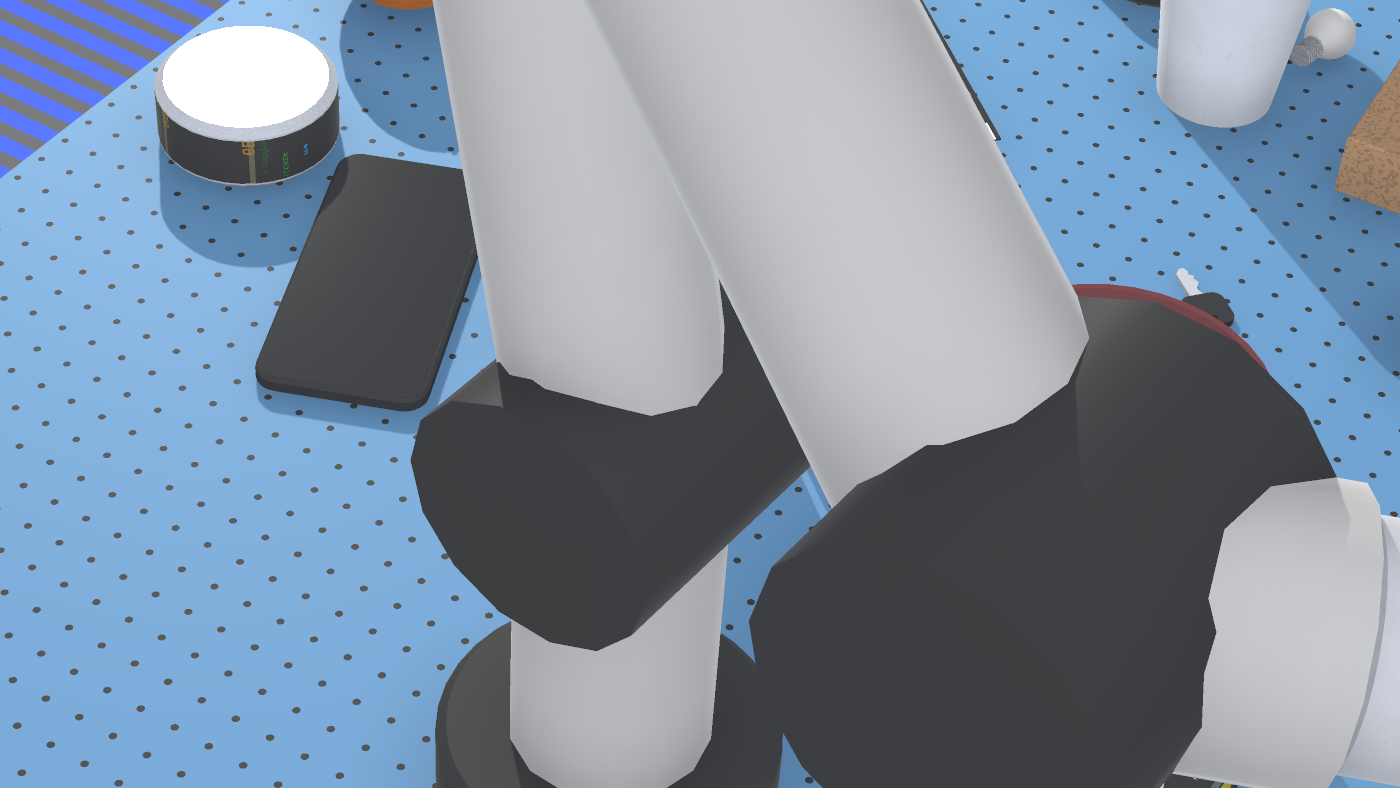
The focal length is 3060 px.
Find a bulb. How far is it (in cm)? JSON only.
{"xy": [1325, 37], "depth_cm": 151.9}
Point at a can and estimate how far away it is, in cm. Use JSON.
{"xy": [247, 105], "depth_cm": 140.8}
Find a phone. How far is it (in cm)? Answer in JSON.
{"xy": [374, 287], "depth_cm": 136.2}
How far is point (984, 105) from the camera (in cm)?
149.5
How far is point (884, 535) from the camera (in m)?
0.682
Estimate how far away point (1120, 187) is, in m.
1.455
